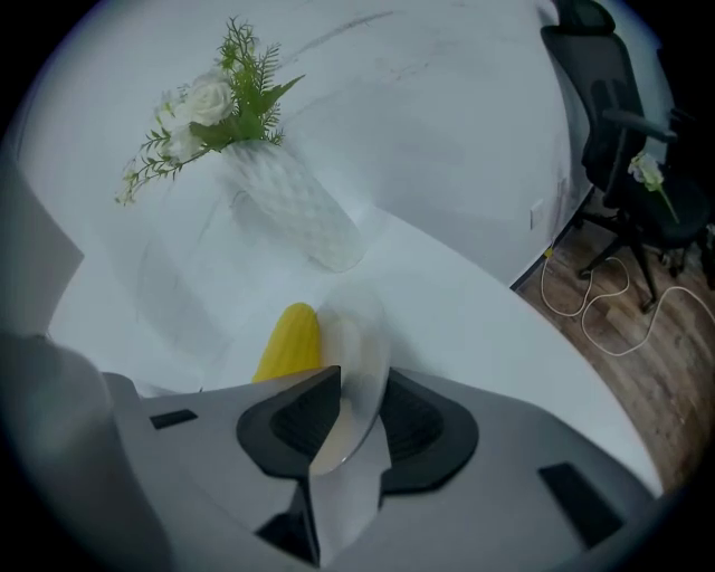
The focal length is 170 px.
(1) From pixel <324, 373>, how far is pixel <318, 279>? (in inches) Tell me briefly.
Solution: The distance separating pixel <324, 373> and pixel <318, 279> is roughly 8.1 inches.
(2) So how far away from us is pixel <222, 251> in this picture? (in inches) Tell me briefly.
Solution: Seen from the camera, pixel <222, 251> lies at a depth of 12.1 inches.
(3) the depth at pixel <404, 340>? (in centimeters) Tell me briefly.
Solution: Along the camera's viewing axis, pixel <404, 340> is 12.9 centimeters out.
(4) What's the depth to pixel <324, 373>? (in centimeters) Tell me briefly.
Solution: In this image, the depth of pixel <324, 373> is roughly 9.4 centimeters.
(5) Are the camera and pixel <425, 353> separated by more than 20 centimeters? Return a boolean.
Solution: False
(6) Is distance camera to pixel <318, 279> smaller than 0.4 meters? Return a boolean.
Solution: True
